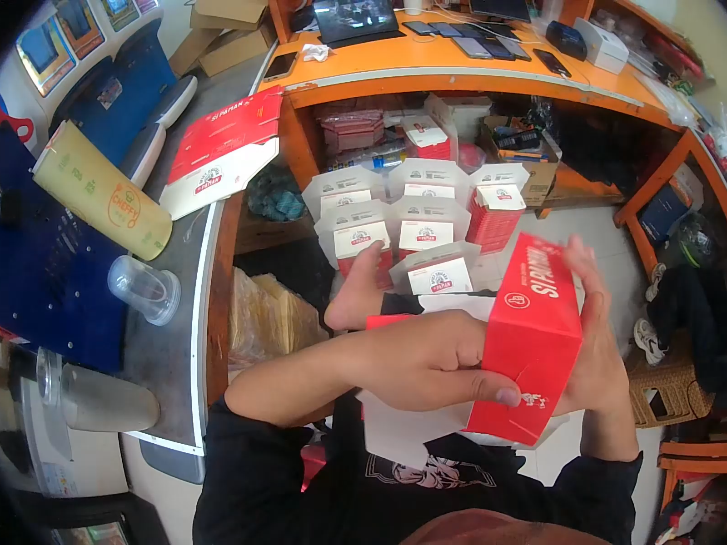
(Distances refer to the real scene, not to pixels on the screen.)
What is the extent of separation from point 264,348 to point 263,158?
0.364 m

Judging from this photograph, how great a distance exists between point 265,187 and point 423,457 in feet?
3.332

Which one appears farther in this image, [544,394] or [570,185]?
[570,185]

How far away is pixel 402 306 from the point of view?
0.569 metres

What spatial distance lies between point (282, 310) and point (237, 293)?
7.32 inches

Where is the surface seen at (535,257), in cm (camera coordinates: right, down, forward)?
(15.0, -1.3, 21.3)

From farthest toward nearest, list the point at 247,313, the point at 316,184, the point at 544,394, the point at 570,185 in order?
1. the point at 570,185
2. the point at 316,184
3. the point at 247,313
4. the point at 544,394

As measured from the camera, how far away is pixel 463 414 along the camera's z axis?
20.4 cm

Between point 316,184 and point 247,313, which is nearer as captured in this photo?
point 247,313

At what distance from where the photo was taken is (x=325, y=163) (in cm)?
131.9

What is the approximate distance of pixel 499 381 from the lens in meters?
0.156

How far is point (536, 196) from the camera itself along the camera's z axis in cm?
101.0

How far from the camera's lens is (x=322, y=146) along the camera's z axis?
4.084ft

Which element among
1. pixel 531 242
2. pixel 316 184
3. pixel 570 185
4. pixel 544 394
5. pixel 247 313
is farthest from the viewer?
pixel 570 185

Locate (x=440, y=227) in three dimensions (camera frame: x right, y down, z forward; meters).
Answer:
(0.254, -0.150, 0.895)

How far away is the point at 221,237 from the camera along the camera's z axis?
1.486ft

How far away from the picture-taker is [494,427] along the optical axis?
0.574ft

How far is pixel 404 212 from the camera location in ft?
2.972

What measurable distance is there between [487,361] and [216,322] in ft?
1.296

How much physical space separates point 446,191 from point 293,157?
0.516 m

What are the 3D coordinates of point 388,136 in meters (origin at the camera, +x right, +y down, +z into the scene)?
(0.119, -0.679, 1.282)

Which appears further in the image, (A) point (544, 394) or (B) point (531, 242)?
(B) point (531, 242)

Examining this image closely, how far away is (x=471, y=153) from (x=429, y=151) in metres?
0.311
